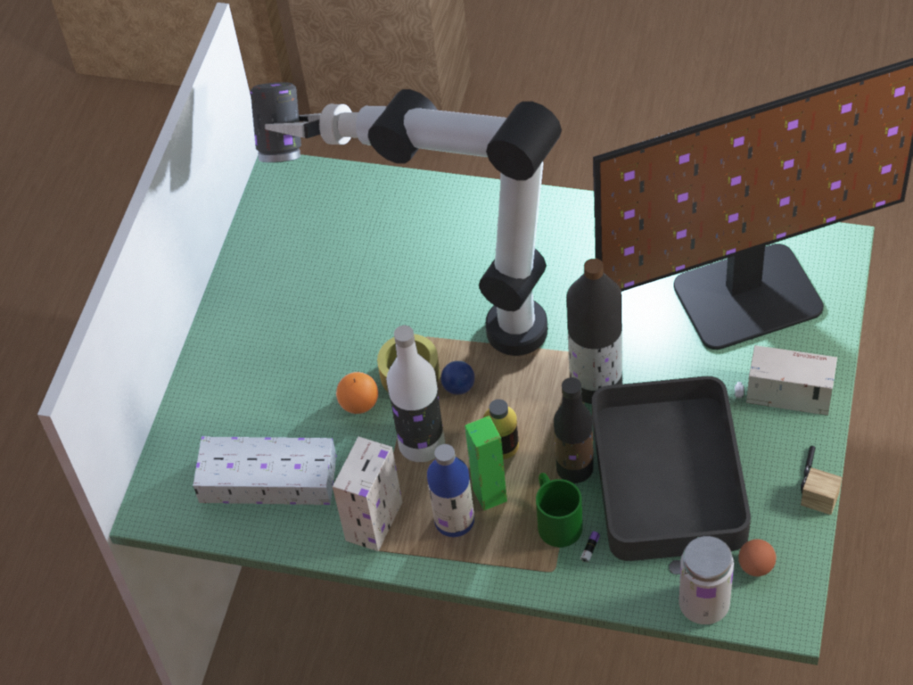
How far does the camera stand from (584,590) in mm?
2807

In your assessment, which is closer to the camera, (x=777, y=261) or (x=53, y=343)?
(x=777, y=261)

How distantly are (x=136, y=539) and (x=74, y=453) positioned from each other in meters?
0.239

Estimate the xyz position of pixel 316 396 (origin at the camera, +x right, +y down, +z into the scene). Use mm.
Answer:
(-234, 91, 3061)

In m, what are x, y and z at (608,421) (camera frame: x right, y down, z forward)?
(0.249, 0.129, 2.984)

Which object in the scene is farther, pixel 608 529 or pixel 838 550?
pixel 838 550

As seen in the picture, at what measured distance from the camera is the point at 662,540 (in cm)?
278.6

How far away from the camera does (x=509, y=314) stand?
301.8cm

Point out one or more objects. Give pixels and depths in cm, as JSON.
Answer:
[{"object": "monitor", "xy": [752, 199], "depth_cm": 290.0}]

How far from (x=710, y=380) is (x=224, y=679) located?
1.186m

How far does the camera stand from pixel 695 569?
2.651m

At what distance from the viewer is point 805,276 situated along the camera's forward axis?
10.238 feet

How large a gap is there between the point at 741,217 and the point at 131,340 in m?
0.995

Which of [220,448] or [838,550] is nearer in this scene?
[220,448]

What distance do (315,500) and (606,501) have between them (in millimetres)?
469

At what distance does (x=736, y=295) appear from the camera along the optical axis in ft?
10.197

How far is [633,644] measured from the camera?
350.1 cm

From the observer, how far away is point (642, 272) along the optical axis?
295.3 centimetres
